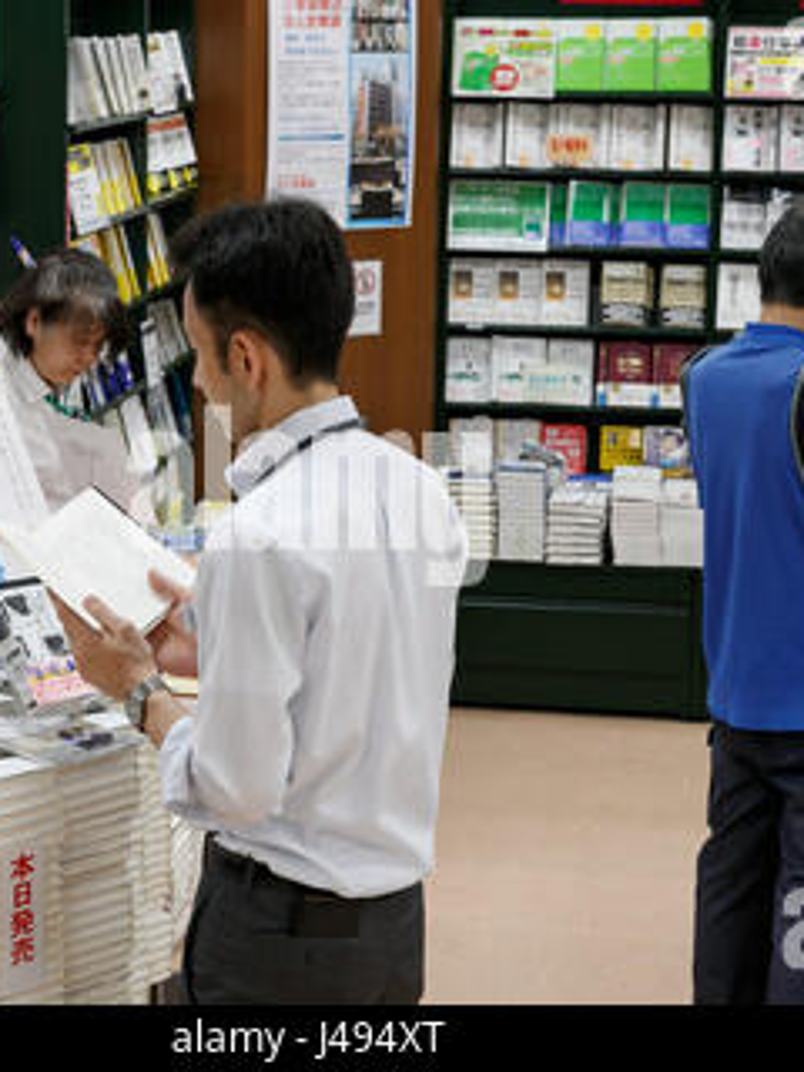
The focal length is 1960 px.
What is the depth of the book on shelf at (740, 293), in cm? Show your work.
Opposite edges: (736, 264), (735, 330)
True size ≈ 25.4 cm
Apparent size = √((736 - 735)² + (330 - 264)²) = 66 px
Depth = focal length · true size / apparent size = 1960 · 25.4 / 66 = 754.3 cm
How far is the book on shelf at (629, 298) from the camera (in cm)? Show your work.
Opposite edges: (626, 261), (626, 327)
True size ≈ 25.5 cm
Apparent size = 327 - 261 = 66 px
Depth = focal length · true size / apparent size = 1960 · 25.5 / 66 = 757.3 cm
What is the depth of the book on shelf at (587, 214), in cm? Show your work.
Opposite edges: (590, 181), (590, 248)
True size ≈ 25.5 cm
Apparent size = 248 - 181 = 67 px
Depth = focal length · true size / apparent size = 1960 · 25.5 / 67 = 746.0 cm
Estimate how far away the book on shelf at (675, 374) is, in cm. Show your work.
Opposite edges: (675, 344), (675, 409)
True size ≈ 25.1 cm
Apparent size = 409 - 344 = 65 px
Depth = focal length · true size / apparent size = 1960 · 25.1 / 65 = 756.9 cm
